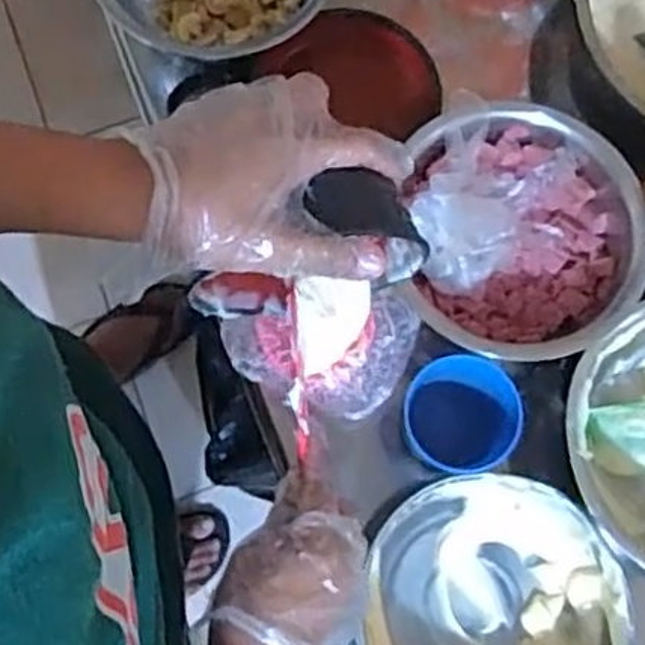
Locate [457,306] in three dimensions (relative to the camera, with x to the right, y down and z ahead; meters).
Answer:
(0.101, -0.013, 0.690)

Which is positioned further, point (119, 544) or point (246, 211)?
point (246, 211)

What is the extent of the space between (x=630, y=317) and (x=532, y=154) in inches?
5.91

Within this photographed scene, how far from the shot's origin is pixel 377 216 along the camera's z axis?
1.637 feet

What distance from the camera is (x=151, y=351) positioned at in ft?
4.571

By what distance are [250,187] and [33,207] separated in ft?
0.341

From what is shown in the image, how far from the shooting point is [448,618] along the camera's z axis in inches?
26.61

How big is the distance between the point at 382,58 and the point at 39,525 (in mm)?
558

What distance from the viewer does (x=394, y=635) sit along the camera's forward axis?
2.202 feet

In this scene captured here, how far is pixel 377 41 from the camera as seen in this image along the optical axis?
0.698 m

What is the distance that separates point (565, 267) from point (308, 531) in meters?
0.295

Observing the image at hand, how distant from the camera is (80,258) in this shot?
1.376 metres

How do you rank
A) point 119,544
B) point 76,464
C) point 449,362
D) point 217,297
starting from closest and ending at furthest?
point 76,464
point 119,544
point 217,297
point 449,362

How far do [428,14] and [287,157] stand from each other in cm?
54.0

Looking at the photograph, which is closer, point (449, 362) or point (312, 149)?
point (312, 149)

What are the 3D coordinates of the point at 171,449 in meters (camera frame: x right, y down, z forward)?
(-0.225, 0.185, 1.377)

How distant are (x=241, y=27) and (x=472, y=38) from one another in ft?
0.953

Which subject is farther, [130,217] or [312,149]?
[312,149]

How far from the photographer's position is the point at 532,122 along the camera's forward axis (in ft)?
2.241

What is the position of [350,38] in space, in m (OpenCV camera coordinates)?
(0.022, -0.222, 0.695)

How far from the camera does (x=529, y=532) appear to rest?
0.683 metres

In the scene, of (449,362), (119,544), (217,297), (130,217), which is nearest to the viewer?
(119,544)

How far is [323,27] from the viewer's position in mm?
693
